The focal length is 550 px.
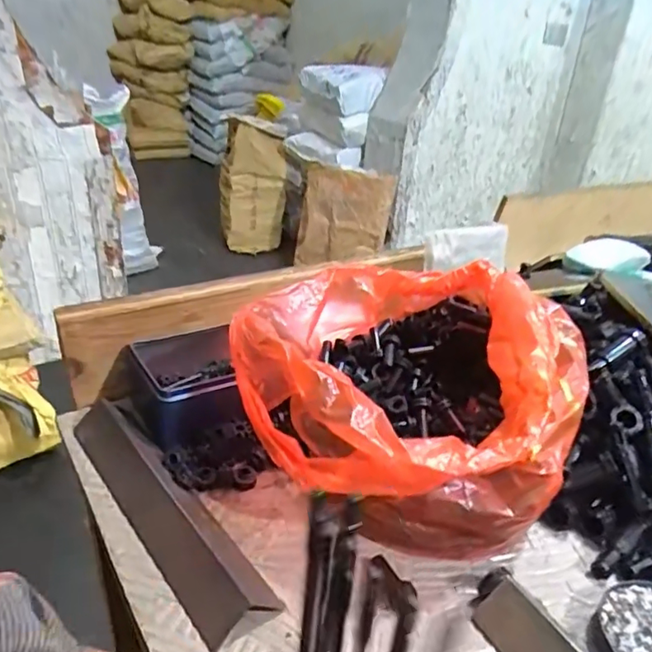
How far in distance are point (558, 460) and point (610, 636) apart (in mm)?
108

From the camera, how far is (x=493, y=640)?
338 millimetres

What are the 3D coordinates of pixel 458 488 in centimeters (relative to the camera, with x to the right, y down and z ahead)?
(8.8, 10.7, 36.5)

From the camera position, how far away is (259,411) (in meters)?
0.40

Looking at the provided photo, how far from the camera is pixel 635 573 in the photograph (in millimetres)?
388

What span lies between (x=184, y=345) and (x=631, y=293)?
48.7 centimetres

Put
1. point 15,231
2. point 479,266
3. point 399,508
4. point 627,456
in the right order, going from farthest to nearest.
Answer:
point 15,231 → point 479,266 → point 627,456 → point 399,508

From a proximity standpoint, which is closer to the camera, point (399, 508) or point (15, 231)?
point (399, 508)

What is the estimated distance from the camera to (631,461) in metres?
0.43

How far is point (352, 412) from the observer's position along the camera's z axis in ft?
1.14

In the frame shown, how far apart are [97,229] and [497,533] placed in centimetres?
211.6

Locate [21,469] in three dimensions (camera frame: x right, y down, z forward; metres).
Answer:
(-0.882, 0.414, 1.594)

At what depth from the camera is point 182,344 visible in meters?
0.53

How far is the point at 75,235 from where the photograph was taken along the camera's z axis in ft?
6.67

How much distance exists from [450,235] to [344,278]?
191mm

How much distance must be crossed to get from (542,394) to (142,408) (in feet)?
1.15

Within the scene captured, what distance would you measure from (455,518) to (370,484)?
66 mm

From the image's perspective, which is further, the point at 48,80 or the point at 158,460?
the point at 48,80

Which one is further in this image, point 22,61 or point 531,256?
point 22,61

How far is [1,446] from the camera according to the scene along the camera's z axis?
58.86 inches

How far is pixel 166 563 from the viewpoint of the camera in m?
0.38

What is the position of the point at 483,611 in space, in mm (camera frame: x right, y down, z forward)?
(99, 180, 348)

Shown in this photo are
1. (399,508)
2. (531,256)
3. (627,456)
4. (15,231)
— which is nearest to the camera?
(399,508)
